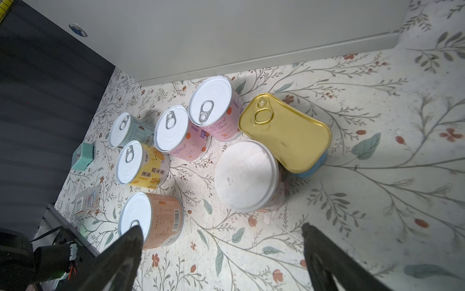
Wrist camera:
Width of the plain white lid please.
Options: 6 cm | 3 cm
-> 6 cm
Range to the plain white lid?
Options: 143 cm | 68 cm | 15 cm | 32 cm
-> 15 cm
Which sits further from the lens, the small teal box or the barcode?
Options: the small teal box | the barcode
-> the small teal box
